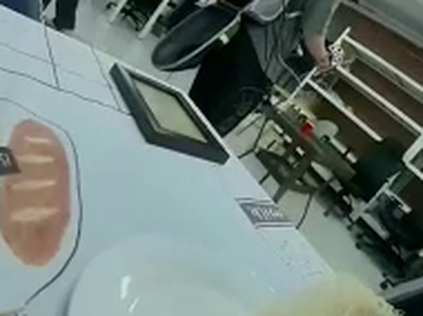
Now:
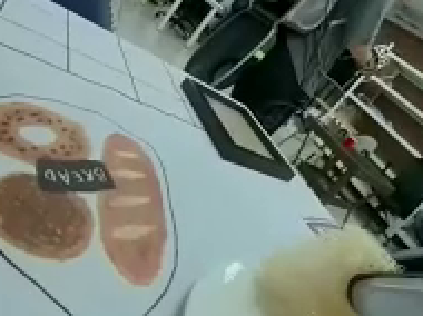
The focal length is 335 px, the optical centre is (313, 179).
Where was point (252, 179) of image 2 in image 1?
[181, 162]
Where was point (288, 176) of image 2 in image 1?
[222, 159]
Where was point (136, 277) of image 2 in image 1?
[32, 257]
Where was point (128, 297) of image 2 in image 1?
[20, 276]
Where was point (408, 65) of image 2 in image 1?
[365, 49]
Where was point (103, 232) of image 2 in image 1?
[1, 215]
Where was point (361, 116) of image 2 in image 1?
[320, 102]
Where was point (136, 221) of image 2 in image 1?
[38, 204]
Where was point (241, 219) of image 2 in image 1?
[160, 200]
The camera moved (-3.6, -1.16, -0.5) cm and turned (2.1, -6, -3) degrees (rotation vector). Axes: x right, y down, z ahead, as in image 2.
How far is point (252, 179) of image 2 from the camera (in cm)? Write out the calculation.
Same point in image 1: (181, 162)
Lens distortion: too large to triangulate
Depth ≈ 34.4 cm
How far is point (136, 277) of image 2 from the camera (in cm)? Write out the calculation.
Same point in image 1: (32, 257)
Lens distortion: too large to triangulate
Depth ≈ 14.7 cm
